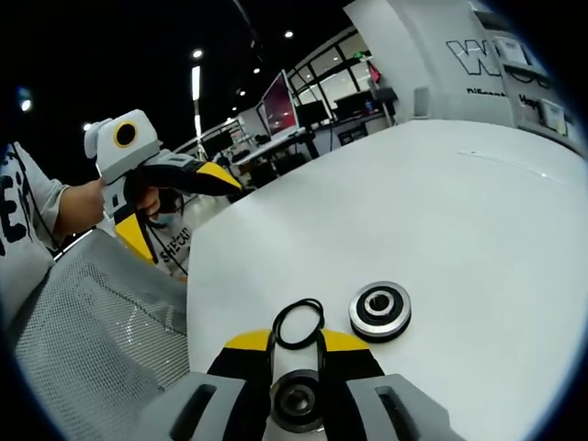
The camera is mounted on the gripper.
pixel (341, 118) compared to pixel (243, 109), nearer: pixel (341, 118)
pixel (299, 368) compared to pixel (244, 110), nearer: pixel (299, 368)
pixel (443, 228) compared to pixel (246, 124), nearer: pixel (443, 228)
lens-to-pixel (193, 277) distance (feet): 0.9
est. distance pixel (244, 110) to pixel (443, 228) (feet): 18.3
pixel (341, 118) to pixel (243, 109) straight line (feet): 12.0
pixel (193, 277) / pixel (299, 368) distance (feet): 0.8
